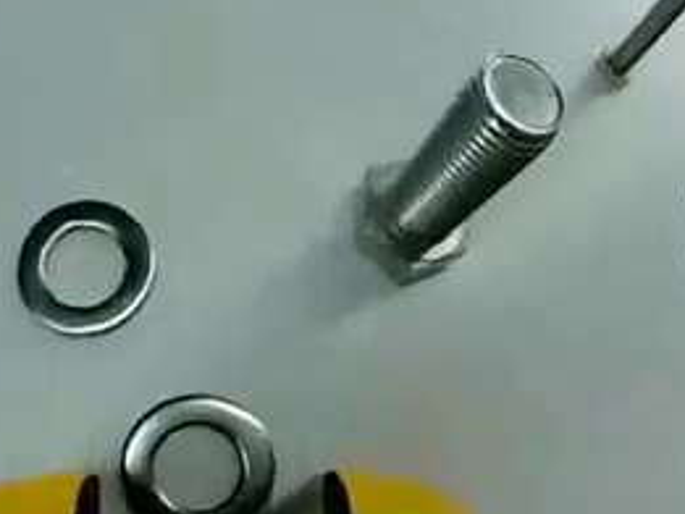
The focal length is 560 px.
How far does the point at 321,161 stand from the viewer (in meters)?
0.157

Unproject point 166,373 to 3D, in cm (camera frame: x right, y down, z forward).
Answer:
(-4.2, 2.9, 13.0)

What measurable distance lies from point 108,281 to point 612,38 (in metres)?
0.220

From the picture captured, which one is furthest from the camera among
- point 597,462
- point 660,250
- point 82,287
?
point 660,250

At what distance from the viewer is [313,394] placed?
0.137 meters

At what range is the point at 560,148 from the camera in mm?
181

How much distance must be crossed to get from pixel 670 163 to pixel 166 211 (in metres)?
0.191

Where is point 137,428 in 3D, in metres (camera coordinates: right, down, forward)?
(-0.048, 0.042, 0.123)

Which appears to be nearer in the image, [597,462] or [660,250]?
[597,462]

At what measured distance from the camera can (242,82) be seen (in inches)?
6.24

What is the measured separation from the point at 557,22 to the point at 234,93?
13.9cm

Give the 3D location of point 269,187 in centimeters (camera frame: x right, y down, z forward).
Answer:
(-2.0, -1.9, 15.0)

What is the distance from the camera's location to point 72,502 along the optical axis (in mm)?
83

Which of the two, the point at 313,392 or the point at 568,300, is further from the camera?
the point at 568,300

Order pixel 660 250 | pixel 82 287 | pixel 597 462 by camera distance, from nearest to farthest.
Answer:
pixel 82 287
pixel 597 462
pixel 660 250

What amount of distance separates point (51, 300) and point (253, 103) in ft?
0.263

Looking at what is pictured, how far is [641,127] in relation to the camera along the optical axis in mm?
196

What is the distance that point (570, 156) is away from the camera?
0.181 metres

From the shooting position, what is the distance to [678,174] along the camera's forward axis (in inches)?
7.67

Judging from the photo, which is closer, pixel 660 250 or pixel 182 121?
pixel 182 121

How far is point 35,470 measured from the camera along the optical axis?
11.4cm

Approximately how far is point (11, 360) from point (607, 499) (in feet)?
0.582

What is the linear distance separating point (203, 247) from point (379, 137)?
0.062 meters
